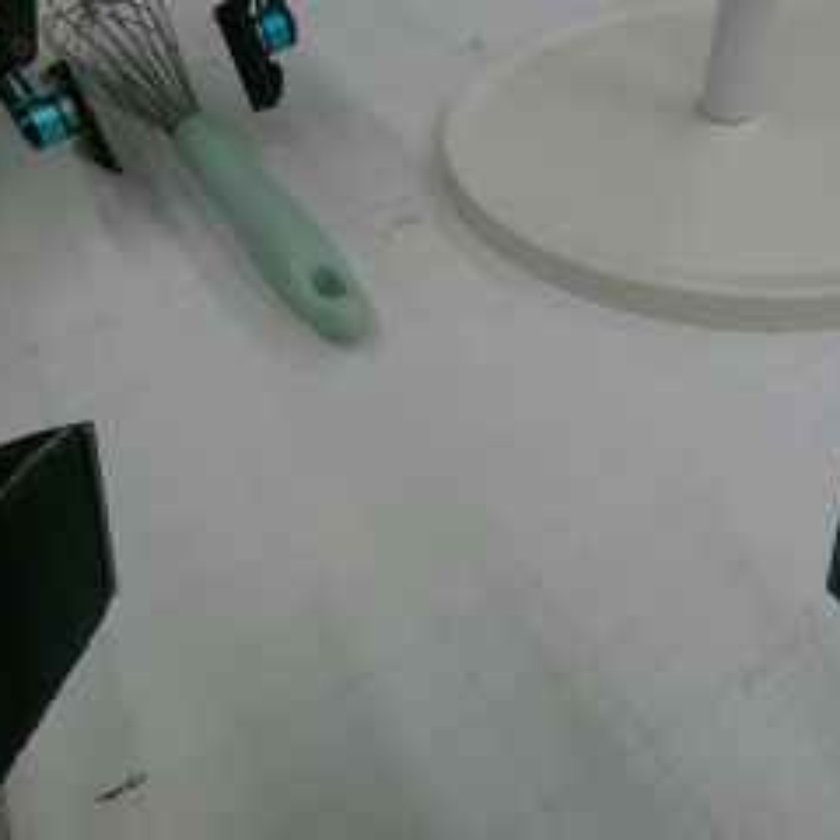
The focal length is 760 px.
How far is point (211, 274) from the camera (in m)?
0.27
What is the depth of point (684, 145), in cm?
26.4
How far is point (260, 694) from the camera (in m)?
0.16
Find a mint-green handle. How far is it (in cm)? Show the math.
Position in the image: (292, 253)
Opposite edges: (246, 250), (299, 204)
Span in the image = sqrt((299 - 246)^2 + (250 - 204)^2) = 70 px
Actual span: about 2.3 cm
Distance = focal length * actual span / span in the image = 760 * 2.3 / 70 = 25.0 cm
